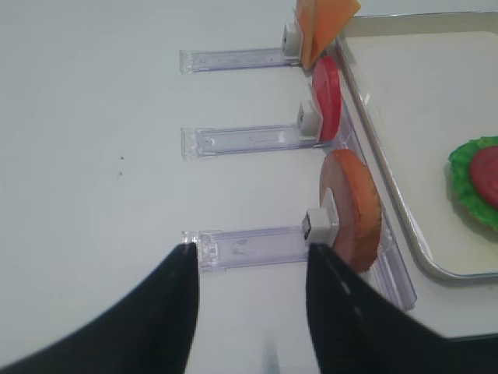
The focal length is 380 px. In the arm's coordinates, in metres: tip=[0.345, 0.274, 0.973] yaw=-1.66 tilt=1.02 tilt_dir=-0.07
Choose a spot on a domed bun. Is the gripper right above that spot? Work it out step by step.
Domed bun: at (354, 206)
Spot straight below the gripper: (258, 372)
Gap right in the picture: about 0.068 m
Gap up in the picture: about 0.084 m
Picture right, in the arm's axes = (cos(yaw), sin(yaw)) = (cos(-1.66), sin(-1.66)) = (-0.089, -0.996)
Picture up, in the arm's axes = (-sin(yaw), cos(yaw)) = (0.996, -0.089)
Move = gap right * picture right + gap up * picture up = 0.068 * (-0.089, -0.996) + 0.084 * (0.996, -0.089) = (0.078, -0.075) m
Goal = tip + move = (0.345, 0.274) + (0.078, -0.075) = (0.423, 0.199) m
Distance to move = sqrt(0.078^2 + (-0.075)^2) = 0.108 m
Lined up (within 0.02 m)? 0.108 >= 0.02, so no
